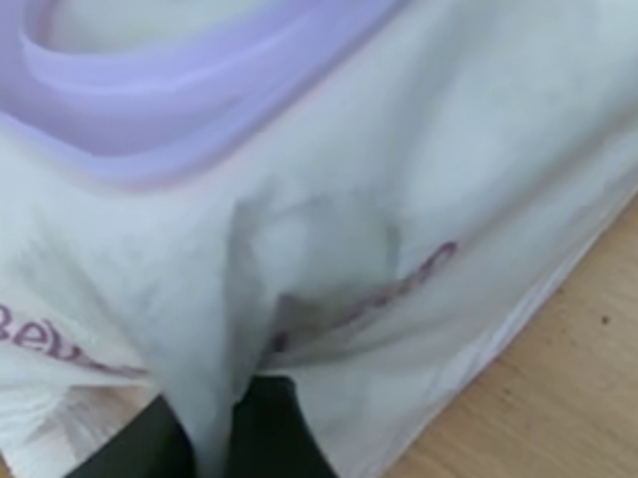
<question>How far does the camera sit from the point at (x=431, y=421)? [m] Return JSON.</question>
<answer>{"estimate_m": 0.180}</answer>
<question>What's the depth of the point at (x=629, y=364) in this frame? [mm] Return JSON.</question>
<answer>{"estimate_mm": 184}</answer>
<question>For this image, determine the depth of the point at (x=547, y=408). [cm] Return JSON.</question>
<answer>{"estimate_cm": 18.1}</answer>
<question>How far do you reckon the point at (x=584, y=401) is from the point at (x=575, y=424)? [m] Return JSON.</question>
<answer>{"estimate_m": 0.005}</answer>
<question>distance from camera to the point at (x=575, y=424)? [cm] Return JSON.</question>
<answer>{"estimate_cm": 17.9}</answer>
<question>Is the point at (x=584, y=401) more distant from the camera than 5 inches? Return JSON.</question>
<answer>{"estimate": true}</answer>
